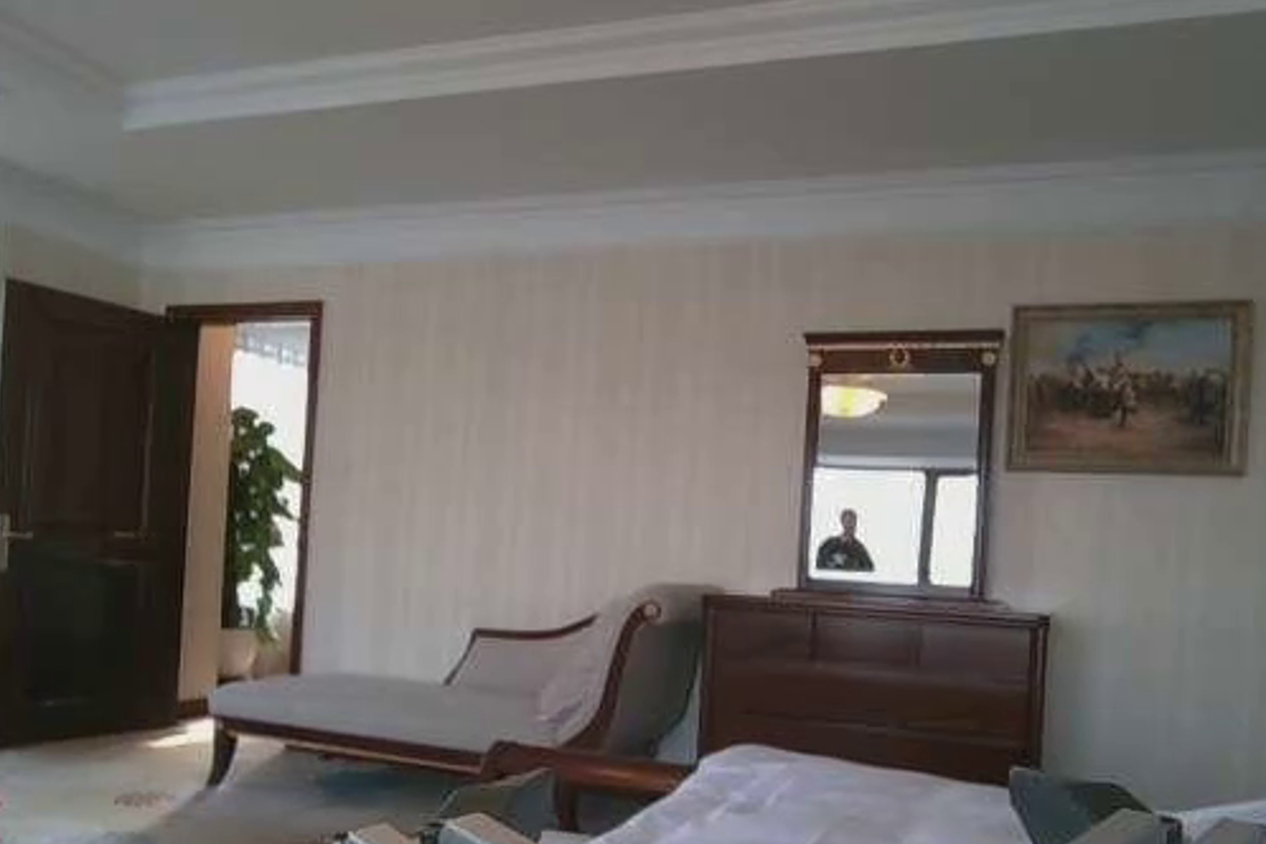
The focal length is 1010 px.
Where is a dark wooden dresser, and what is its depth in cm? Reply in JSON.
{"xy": [873, 682], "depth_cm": 330.4}
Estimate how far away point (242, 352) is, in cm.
506.3
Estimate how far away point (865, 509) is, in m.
3.764
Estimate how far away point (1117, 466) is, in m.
3.520
